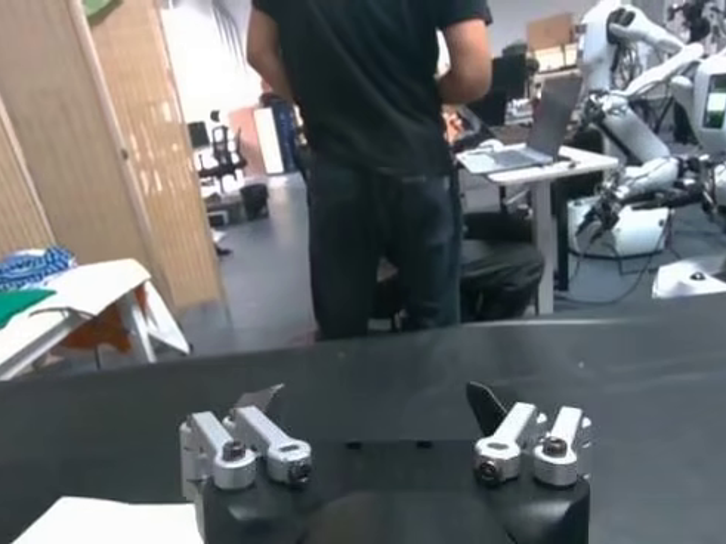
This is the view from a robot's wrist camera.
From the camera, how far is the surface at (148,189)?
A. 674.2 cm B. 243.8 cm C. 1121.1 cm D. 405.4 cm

B

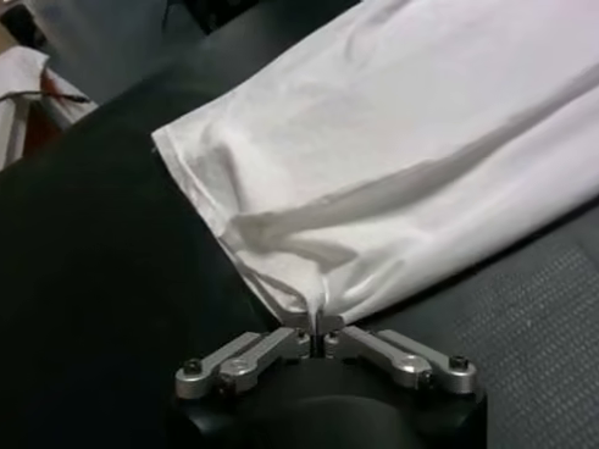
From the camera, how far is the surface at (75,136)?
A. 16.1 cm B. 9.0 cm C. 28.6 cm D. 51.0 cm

D

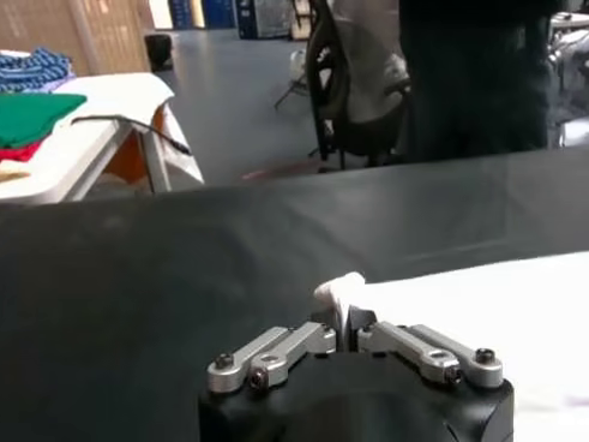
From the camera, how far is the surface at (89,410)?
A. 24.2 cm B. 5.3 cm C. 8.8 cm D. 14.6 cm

A

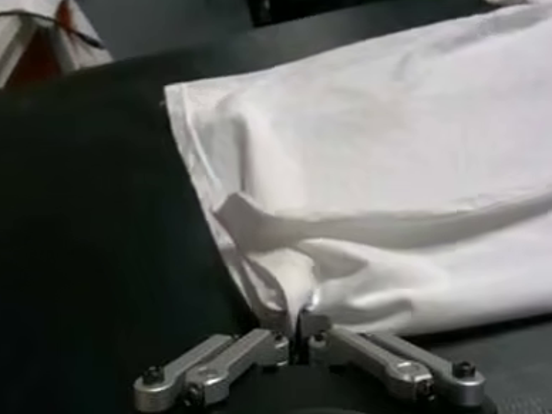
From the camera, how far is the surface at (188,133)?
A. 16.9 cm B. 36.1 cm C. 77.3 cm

B

